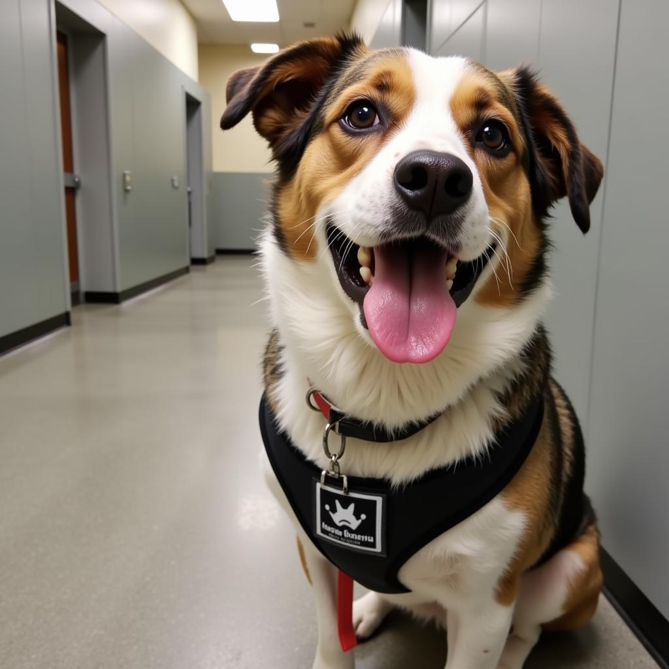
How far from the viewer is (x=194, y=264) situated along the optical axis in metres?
9.80

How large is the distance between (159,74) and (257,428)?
6014 mm

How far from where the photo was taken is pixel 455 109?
40.9 inches

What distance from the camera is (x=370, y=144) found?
3.41ft

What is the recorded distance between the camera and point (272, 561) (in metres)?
1.72

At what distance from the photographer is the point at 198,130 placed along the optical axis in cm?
948

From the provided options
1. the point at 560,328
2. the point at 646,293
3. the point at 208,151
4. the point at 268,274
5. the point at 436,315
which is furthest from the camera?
the point at 208,151

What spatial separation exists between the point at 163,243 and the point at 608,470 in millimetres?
6626

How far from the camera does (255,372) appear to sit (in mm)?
3471

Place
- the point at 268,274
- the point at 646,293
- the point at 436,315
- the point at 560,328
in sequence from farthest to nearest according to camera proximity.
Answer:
the point at 560,328, the point at 646,293, the point at 268,274, the point at 436,315

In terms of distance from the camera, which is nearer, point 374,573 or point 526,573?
point 374,573

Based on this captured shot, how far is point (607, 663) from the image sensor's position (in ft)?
4.54

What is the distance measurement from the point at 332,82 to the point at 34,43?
13.0 ft

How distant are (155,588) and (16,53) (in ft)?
12.5

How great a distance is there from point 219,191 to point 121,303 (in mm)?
5870

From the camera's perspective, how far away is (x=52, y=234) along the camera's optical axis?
4555 millimetres

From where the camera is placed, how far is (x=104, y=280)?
5.81 m

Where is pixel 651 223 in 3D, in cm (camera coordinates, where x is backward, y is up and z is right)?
(-139, 25, 73)

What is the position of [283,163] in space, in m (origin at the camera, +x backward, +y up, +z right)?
(-1.20, 0.34, -0.10)

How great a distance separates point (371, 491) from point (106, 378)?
8.75 ft

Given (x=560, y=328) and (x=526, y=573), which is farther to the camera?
(x=560, y=328)

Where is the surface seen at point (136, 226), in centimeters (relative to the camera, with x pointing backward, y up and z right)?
(-644, 115, -211)
